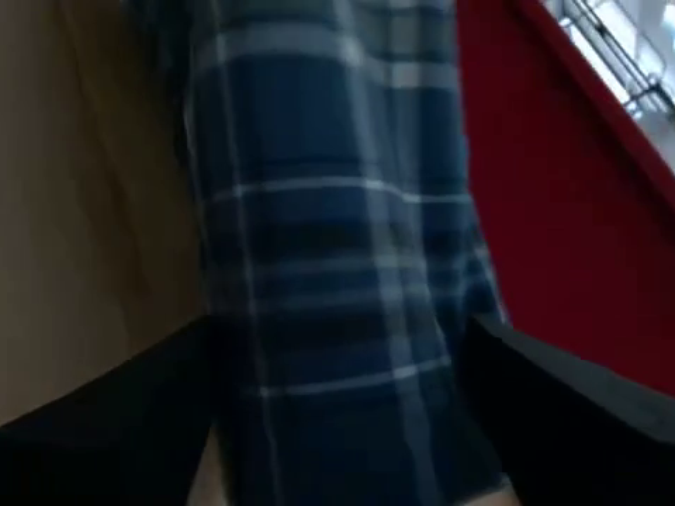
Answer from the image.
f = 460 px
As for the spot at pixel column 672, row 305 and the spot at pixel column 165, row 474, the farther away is the spot at pixel column 672, row 305.
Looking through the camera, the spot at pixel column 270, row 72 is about 9.6 cm away.
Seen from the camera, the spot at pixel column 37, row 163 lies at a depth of 17.9 cm.
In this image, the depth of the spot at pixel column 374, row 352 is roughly 9.4 cm.
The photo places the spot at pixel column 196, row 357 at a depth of 8.5 cm.
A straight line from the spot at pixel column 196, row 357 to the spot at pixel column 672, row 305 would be 41.6 cm long.
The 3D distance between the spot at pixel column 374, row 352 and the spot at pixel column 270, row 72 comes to 6.3 cm.
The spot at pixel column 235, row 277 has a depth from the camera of 9.7 cm.
